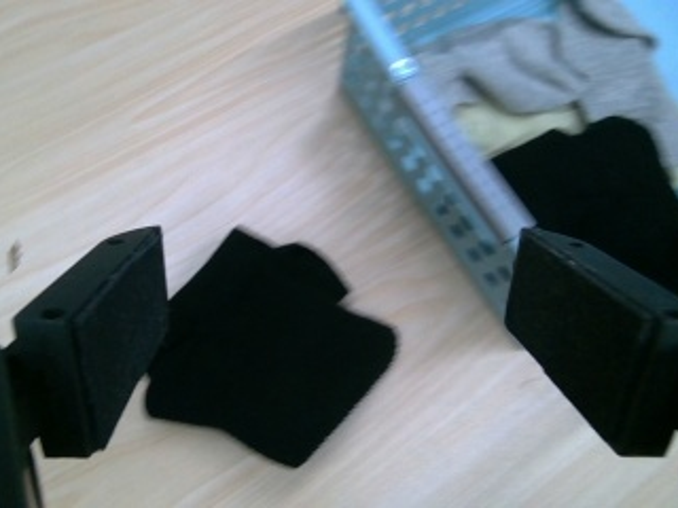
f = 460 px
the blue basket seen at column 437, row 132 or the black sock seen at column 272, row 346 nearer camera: The blue basket.
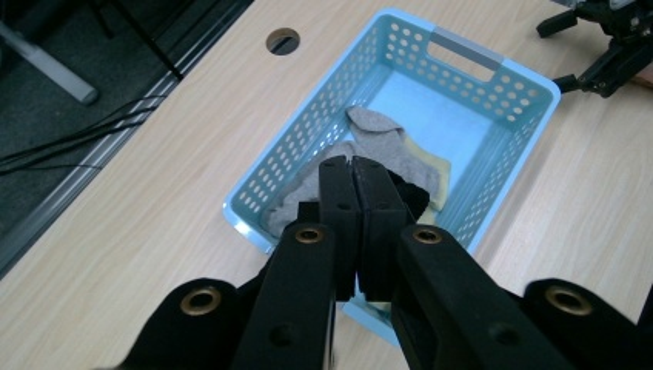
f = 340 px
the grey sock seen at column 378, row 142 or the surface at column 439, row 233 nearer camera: The surface at column 439, row 233.
